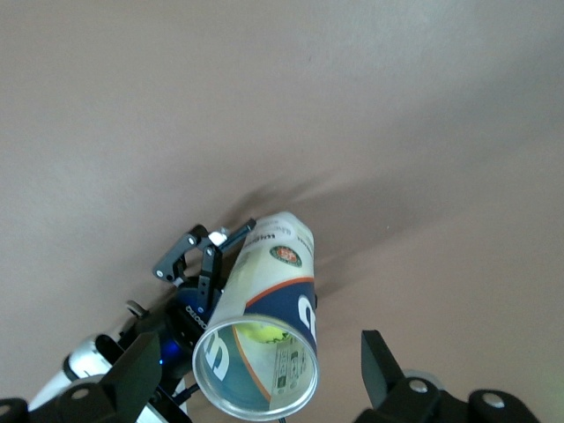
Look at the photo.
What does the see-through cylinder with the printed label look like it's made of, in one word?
Plastic
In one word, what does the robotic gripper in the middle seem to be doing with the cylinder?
Grasping
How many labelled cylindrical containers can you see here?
There is one labelled cylindrical container.
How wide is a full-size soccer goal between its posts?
A full-size soccer goal is 7.32 metres (8 yards) wide between the posts.
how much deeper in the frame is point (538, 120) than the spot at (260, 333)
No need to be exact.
9 cm
